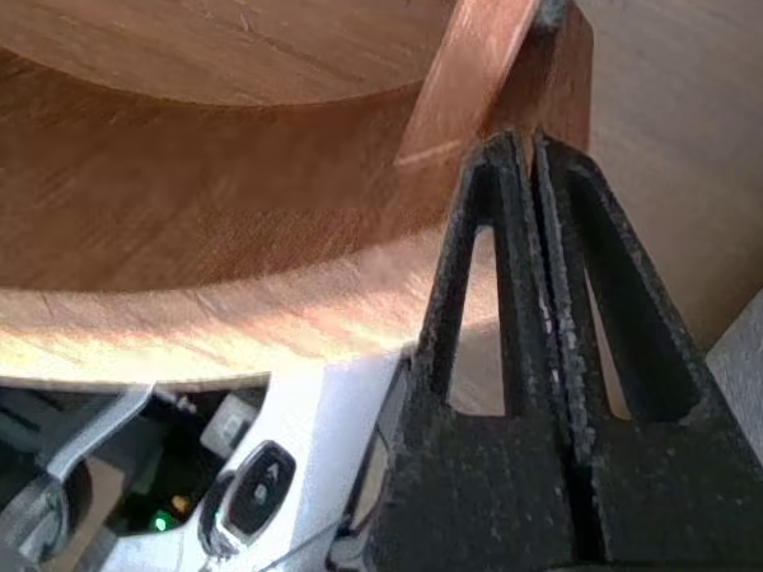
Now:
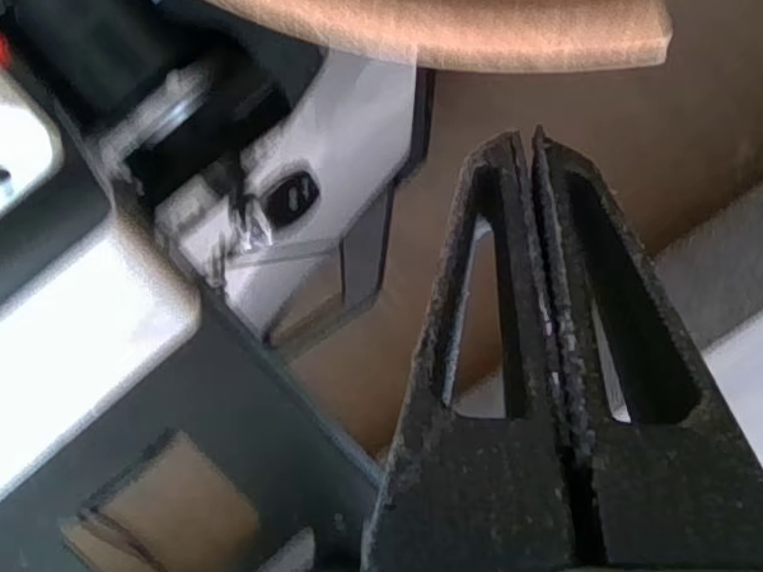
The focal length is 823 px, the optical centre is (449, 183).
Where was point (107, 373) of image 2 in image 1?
out of view
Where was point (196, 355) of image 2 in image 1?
out of view
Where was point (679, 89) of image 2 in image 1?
[698, 132]
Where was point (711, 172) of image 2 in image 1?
[761, 208]
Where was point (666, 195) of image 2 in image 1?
[721, 243]
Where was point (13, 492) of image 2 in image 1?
out of view
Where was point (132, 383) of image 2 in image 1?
out of view
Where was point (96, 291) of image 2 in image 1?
out of view
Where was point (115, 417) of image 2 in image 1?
out of view
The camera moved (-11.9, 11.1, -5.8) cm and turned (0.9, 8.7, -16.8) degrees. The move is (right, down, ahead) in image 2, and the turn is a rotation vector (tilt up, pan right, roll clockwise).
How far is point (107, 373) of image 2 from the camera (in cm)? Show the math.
Same point in image 1: out of view, so can't triangulate
Depth ≈ 33.5 cm
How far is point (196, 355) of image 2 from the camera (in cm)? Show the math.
Same point in image 1: out of view, so can't triangulate
Depth ≈ 34.5 cm
